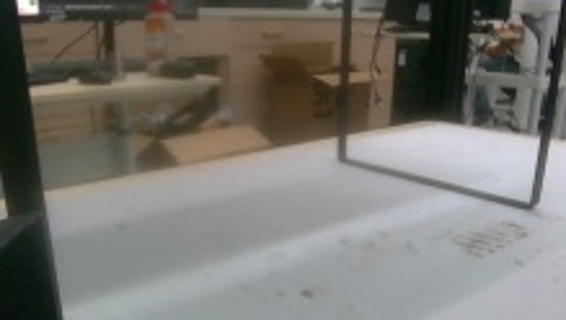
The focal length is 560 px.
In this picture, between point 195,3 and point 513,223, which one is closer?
point 513,223

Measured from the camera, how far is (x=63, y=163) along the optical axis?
1.795 metres

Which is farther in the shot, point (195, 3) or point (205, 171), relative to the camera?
point (195, 3)

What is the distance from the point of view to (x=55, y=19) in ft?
5.575

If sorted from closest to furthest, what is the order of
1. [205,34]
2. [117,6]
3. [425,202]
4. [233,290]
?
[233,290] → [425,202] → [117,6] → [205,34]

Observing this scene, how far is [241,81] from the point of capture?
3008 mm

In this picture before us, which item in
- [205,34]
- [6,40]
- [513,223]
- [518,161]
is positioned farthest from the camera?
[205,34]

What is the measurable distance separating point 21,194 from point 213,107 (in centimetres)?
263.9

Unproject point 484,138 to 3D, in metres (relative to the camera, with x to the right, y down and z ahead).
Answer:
(0.241, -0.025, 0.685)

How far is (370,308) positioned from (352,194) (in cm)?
19.1

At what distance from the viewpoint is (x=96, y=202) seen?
429 millimetres

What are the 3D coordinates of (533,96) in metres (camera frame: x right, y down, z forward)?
(1.198, -0.298, 2.752)

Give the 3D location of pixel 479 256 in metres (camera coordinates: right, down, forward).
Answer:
(0.118, 0.059, 0.337)

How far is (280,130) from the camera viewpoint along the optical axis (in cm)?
308.6

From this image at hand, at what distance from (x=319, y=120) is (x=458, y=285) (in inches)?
105.37

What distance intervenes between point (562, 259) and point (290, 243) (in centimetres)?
16.4

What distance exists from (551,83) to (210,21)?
101.18 inches

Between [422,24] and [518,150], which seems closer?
[518,150]

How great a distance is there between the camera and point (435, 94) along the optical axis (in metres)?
1.630

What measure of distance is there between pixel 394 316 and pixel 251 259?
0.319 feet

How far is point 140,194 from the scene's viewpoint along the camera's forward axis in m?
0.450

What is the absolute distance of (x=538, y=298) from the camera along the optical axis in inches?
11.29

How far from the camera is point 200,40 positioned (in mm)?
2821
